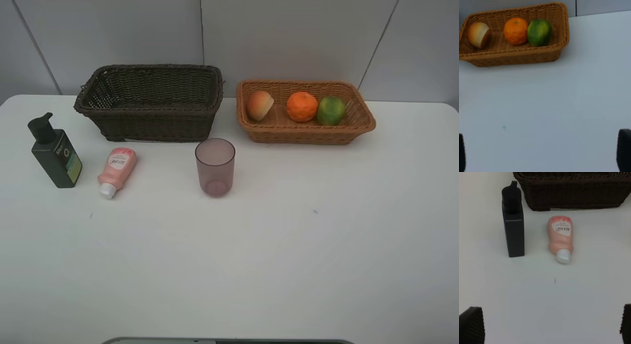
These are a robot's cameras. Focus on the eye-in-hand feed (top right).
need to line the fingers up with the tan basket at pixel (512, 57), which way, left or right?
left
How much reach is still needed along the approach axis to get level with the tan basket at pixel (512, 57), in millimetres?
436
